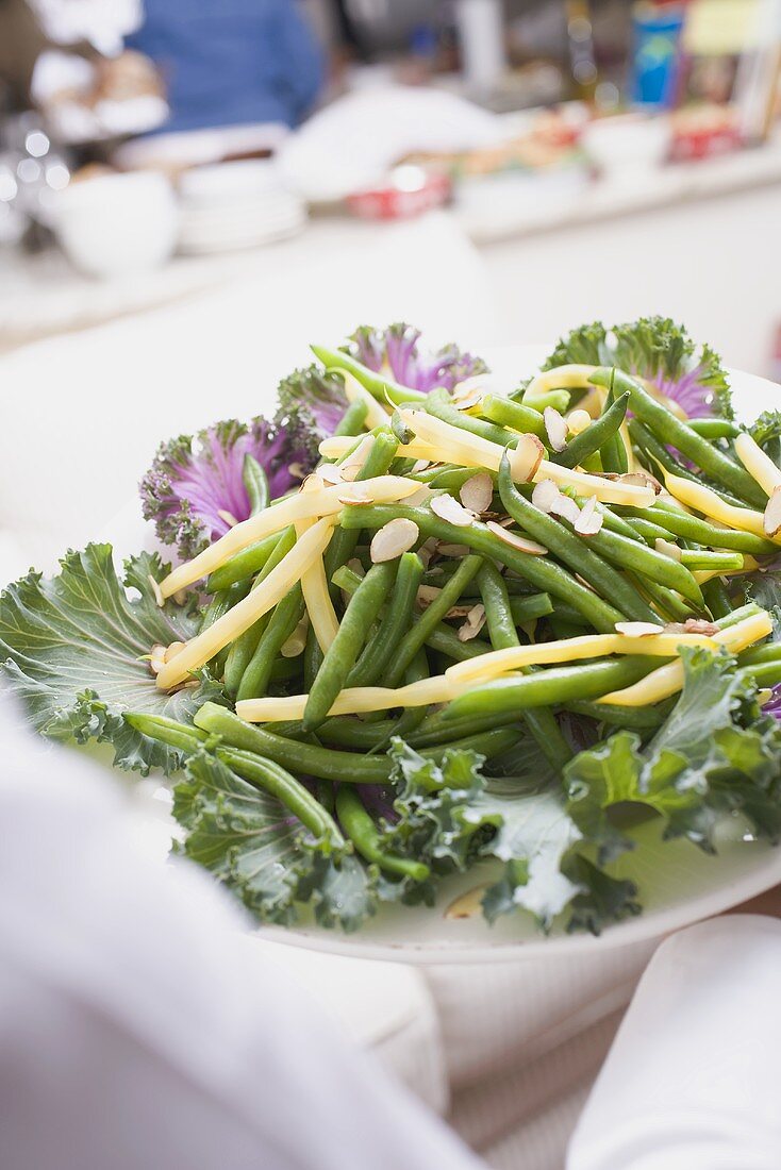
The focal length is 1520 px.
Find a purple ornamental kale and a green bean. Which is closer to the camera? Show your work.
Purple ornamental kale: at (212, 481), depth ≈ 63.3 cm
Green bean: at (326, 756), depth ≈ 52.7 cm
Depths: 52.7 < 63.3
Answer: green bean
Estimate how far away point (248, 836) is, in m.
0.504
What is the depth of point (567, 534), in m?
0.541
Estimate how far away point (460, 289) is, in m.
0.929
